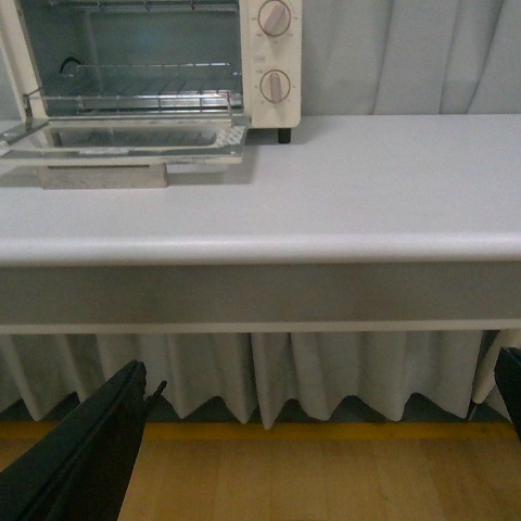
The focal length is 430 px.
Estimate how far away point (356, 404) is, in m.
0.995
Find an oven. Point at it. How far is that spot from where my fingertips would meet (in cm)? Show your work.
Where the fingertips would meet: at (302, 362), depth: about 10.0 cm
Oven: at (268, 59), depth: about 51.8 cm
Ahead = object depth - fingertip depth = 51.8 - 10.0 = 41.8 cm
Right of the fingertips: about -0.8 cm
Down from the fingertips: about -27.1 cm
Total distance = sqrt(ahead^2 + right^2 + down^2) = sqrt(41.8^2 + (-0.8)^2 + (-27.1)^2) = 49.8 cm
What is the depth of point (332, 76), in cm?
67.3
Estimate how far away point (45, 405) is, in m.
0.965
